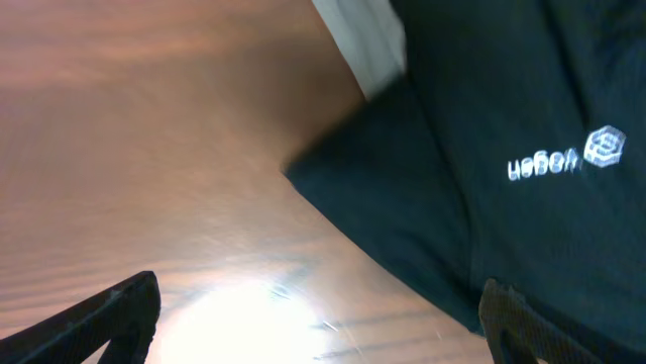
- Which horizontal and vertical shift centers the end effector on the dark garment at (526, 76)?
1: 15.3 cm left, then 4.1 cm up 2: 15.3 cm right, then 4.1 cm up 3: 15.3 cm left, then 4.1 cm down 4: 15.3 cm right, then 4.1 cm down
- 2
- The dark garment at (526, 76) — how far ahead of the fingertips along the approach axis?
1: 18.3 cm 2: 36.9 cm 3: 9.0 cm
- 1
